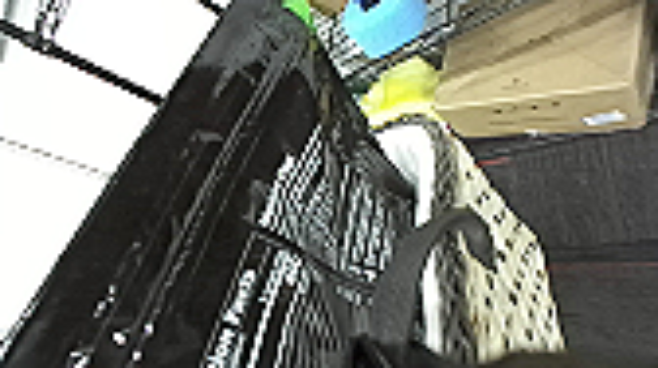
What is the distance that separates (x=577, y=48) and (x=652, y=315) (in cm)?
45.2

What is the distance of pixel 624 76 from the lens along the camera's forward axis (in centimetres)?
46.4

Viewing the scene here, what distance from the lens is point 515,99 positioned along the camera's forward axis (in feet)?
1.822

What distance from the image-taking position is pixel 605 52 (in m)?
0.474

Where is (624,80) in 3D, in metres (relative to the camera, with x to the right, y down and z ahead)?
(0.418, -0.147, 0.465)

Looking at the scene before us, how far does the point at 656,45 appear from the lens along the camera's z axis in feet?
1.589

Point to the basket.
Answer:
(491, 283)

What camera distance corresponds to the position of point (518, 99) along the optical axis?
55.1cm

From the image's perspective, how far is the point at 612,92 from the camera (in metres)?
0.483

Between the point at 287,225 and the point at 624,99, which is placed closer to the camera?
the point at 287,225

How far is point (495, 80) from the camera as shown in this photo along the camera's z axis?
1.887 feet

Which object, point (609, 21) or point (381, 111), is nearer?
point (609, 21)

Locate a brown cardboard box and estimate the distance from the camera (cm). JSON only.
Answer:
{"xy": [550, 68], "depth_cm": 51.9}

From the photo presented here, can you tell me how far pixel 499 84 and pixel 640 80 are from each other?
17.7 cm

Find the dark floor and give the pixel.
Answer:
[597, 197]

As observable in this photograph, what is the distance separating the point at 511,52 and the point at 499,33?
47 mm

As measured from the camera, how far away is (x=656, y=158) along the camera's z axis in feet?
2.089

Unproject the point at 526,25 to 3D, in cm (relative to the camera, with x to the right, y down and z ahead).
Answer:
(33.6, -26.3, 55.2)

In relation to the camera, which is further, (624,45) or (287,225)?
(624,45)

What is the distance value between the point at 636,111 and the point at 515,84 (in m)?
0.172
